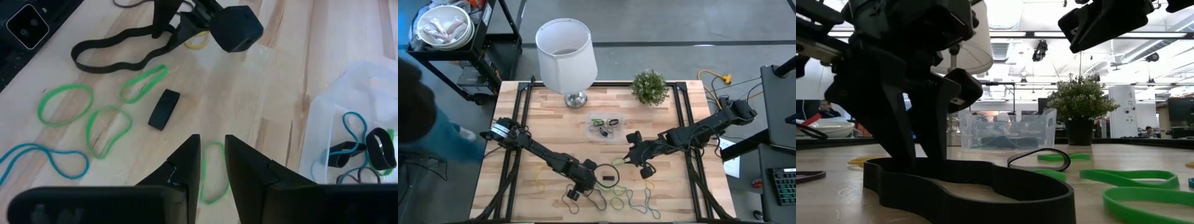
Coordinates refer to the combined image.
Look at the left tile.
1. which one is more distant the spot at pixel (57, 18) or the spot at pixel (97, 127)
spot at pixel (57, 18)
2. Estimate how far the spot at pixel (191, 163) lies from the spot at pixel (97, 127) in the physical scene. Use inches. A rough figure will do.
8
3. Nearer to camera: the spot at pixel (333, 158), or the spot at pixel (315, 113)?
spot at pixel (333, 158)
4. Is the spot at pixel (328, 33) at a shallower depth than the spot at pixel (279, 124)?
No
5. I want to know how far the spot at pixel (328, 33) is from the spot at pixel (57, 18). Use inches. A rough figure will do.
18
